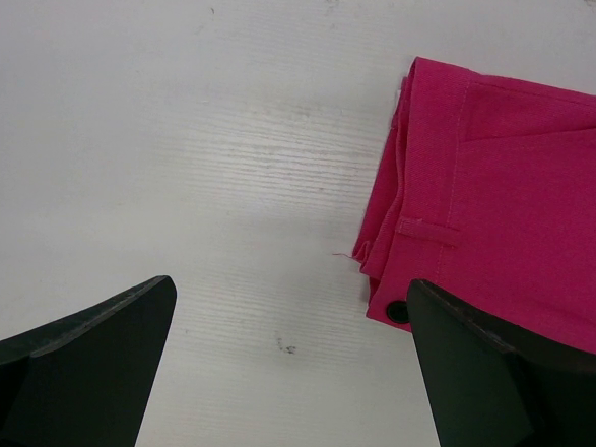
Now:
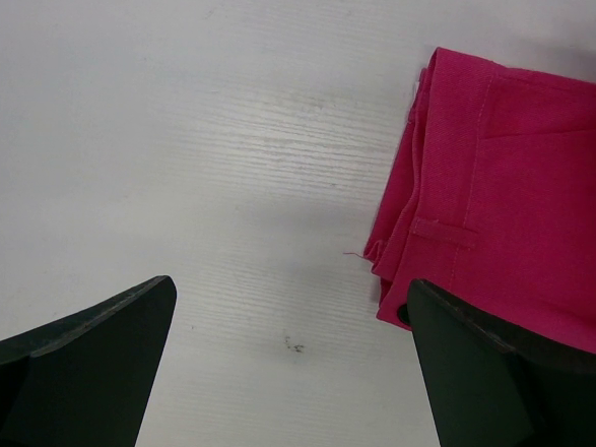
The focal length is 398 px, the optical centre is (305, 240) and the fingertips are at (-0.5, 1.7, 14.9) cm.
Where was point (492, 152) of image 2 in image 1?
[472, 154]
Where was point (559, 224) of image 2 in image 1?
[540, 222]
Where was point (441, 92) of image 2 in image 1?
[421, 99]
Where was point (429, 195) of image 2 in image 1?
[413, 196]
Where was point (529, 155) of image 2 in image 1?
[507, 157]
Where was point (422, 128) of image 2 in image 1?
[404, 133]
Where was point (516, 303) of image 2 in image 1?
[501, 299]
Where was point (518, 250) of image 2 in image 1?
[500, 247]
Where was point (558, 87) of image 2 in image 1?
[532, 93]
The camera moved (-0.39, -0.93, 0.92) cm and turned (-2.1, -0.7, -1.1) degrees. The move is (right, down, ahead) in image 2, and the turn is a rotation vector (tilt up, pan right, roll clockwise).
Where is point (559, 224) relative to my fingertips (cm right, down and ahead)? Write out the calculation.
Match in image 1: (540, 222)
Lens distortion: small
Corrected for the turn = (540, 222) rotated by (2.1, 0.7, 1.1) degrees = (548, 212)
Parallax in y = 212 − 224 = -12 px
Pixels from centre = 212 − 240 = -28 px
Depth = (focal length × move down − pixels from centre × move ahead) ÷ parallax = (398 × (-0.93) − (-28) × 0.92) ÷ (-12) = (-370.14 − (-25.76)) ÷ (-12) = -344.38 ÷ (-12) = 28.7 cm
Right of the camera ≈ 18.6 cm
Down from the camera ≈ -1.2 cm
Offset = (right, down, depth) − fingertips = (18.6, -1.2, 28.7) − (-0.5, 1.7, 14.9) = (19.1, -2.9, 13.8) cm
Between the fingers? no
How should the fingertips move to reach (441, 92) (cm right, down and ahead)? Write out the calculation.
Match in image 1: (421, 99)
Lens distortion: small
Corrected for the turn = (421, 99) rotated by (2.1, 0.7, 1.1) degrees = (431, 84)
Parallax in x = 431 − 441 = -10 px
Pixels from centre = 431 − 305 = 126 px
Depth = (focal length × move right − pixels from centre × move ahead) ÷ parallax = (398 × (-0.39) − 126 × 0.92) ÷ (-10) = (-155.22 − 115.92) ÷ (-10) = -271.14 ÷ (-10) = 27.1 cm
Right of the camera = (x − centre x) × depth ÷ focal length = (441 − 305) × 27.1 ÷ 398 = 9.3 cm
Down from the camera = (y − centre y) × depth ÷ focal length = (92 − 240) × 27.1 ÷ 398 = -10.1 cm
Offset = (right, down, depth) − fingertips = (9.3, -10.1, 27.1) − (-0.5, 1.7, 14.9) = (9.8, -11.8, 12.2) cm
Between the fingers? no
